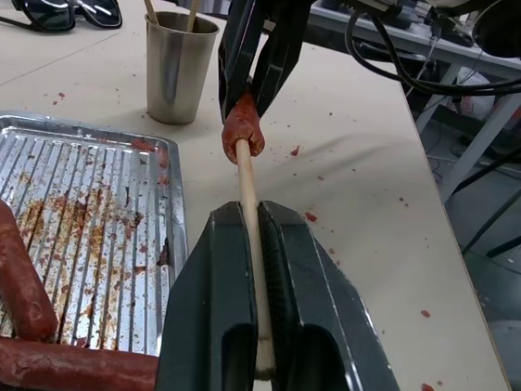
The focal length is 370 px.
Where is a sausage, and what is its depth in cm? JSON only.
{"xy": [8, 266], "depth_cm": 17.5}
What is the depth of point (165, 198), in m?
0.254
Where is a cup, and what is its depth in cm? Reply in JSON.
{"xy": [178, 54], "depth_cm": 30.9}
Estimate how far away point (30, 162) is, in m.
0.256
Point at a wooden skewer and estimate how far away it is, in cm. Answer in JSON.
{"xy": [264, 363], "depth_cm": 6.6}
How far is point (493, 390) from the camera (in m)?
0.195
